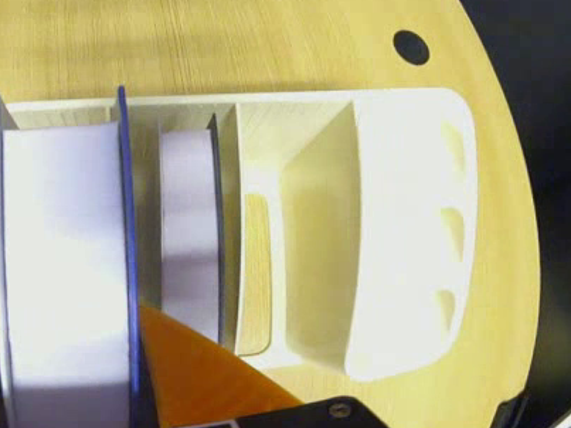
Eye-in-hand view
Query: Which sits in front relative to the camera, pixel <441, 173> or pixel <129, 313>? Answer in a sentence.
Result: Measured from the camera, the closer of pixel <441, 173> and pixel <129, 313> is pixel <129, 313>.
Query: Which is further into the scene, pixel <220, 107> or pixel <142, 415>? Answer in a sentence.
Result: Comparing how far pixel <220, 107> and pixel <142, 415> are from the camera, the farther is pixel <220, 107>.
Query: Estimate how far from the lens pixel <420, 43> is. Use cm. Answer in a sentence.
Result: Relative to the camera, pixel <420, 43> sits at a depth of 56.1 cm.
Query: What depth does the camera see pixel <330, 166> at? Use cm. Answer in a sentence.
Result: From where the picture was taken, pixel <330, 166> is about 33.8 cm away.
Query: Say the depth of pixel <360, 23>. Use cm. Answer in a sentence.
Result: The distance from the camera to pixel <360, 23> is 53.7 cm.
